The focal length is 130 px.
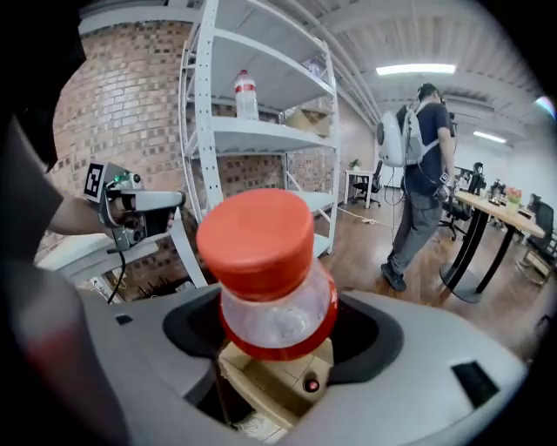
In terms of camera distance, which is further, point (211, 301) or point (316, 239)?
point (316, 239)

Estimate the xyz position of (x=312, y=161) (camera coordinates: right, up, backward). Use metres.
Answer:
(0.446, 0.805, -1.688)

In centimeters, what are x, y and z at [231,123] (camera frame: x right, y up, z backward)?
(-16.2, 32.4, -36.7)

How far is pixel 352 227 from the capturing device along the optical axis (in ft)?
5.58

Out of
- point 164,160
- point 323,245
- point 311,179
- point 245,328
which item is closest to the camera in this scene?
point 245,328

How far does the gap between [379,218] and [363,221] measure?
0.41m

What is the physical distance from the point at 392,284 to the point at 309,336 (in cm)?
118.4

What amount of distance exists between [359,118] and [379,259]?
3880 millimetres

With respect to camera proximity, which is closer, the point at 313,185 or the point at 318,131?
the point at 318,131

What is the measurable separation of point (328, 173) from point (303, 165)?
2.305 ft

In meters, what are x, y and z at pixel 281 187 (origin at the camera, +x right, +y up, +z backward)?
(0.023, 0.360, -1.429)

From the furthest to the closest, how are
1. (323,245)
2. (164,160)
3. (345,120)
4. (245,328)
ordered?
(345,120) > (323,245) > (164,160) > (245,328)

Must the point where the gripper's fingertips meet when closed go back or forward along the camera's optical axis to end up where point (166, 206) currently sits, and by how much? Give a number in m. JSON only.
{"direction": "forward", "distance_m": 0.062}

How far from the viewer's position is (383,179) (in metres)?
3.97

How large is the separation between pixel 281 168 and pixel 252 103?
2.974 ft

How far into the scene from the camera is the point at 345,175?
254.6 centimetres

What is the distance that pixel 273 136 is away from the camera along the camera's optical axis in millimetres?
517

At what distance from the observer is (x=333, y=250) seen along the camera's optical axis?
130.4 centimetres

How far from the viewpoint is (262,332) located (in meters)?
0.07

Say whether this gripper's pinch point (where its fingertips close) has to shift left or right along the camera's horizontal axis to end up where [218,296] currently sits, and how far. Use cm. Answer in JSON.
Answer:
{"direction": "left", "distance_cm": 3.8}

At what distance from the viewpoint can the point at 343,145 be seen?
2285 millimetres

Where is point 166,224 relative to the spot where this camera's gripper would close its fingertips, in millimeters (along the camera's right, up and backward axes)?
(-198, 46, -89)

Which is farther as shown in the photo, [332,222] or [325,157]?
[325,157]

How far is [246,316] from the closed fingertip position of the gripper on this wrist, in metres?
0.04

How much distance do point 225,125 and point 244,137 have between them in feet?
0.47

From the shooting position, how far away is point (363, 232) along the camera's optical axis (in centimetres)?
157.2

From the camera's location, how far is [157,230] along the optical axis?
192 mm
